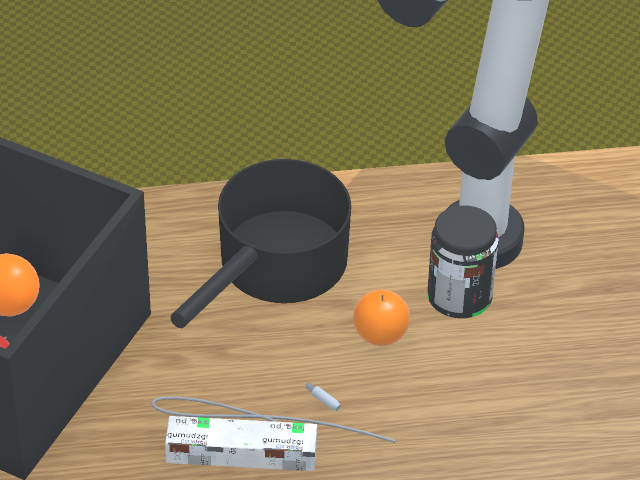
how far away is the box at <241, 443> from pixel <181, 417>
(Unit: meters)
0.08 metres
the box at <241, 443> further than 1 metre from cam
yes
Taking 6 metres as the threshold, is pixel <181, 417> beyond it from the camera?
no
